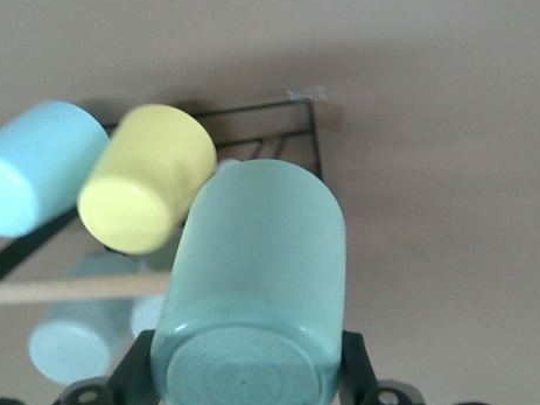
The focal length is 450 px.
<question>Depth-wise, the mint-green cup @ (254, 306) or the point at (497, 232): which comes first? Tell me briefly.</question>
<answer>The mint-green cup @ (254, 306) is closer.</answer>
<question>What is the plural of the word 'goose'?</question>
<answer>Geese</answer>
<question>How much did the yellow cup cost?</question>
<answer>I can't tell its price from the photo.</answer>
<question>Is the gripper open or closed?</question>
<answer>Open, jaws apart</answer>
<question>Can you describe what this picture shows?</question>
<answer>Several pastel blue, green and yellow cups are near a black wire rack against a plain pale surface, with dark gripper jaws at the bottom edge.</answer>
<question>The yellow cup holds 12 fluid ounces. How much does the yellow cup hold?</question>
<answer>12 fluid ounces</answer>
